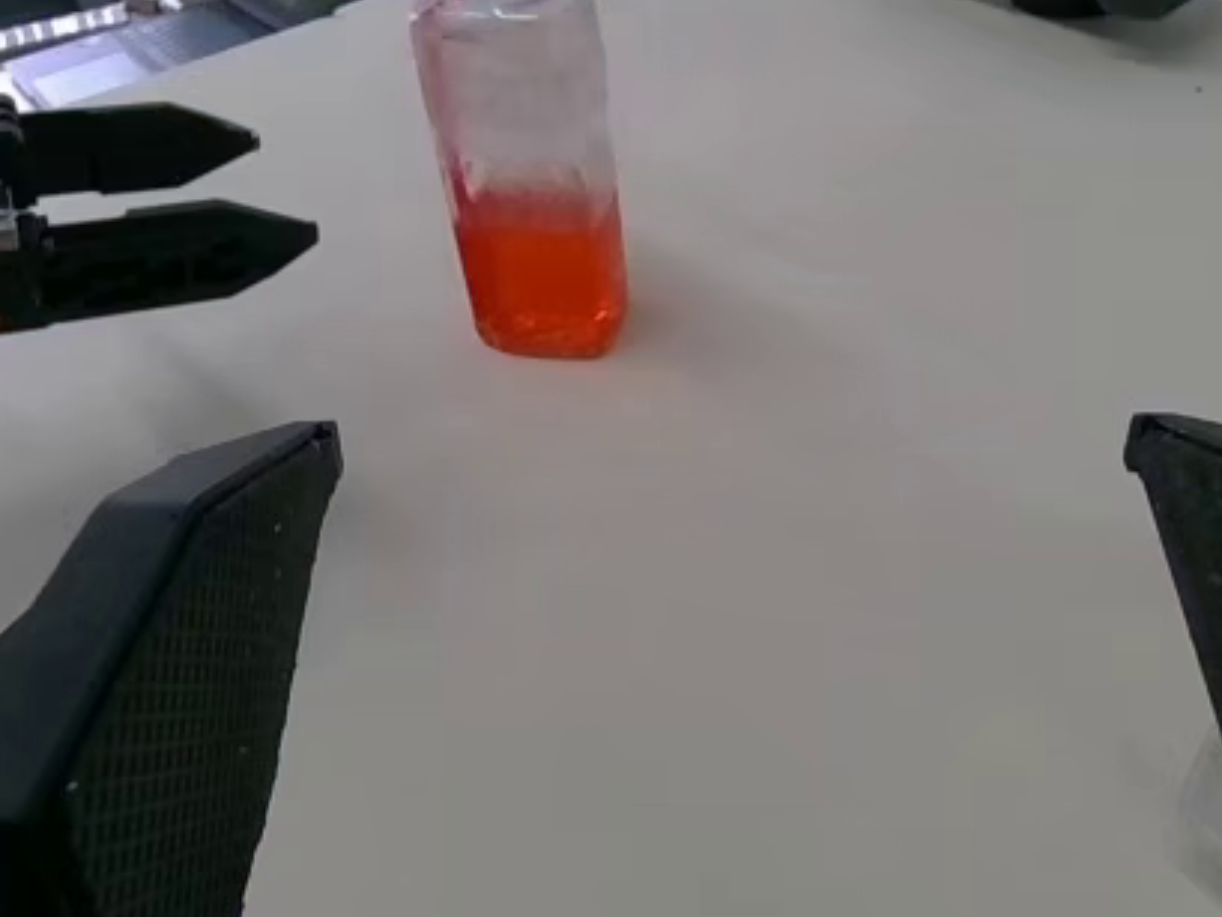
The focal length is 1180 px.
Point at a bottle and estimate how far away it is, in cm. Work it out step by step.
Location: (509, 55)
Endpoints: (438, 144), (605, 112)
Apparent span = sqrt((605 - 438)^2 + (144 - 112)^2) = 170 px
Physical span: about 5.8 cm
Depth = focal length * physical span / apparent span = 1180 * 5.8 / 170 = 40.3 cm
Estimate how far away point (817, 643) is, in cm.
31.2
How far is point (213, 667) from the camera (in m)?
0.07
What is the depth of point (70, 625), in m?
0.07
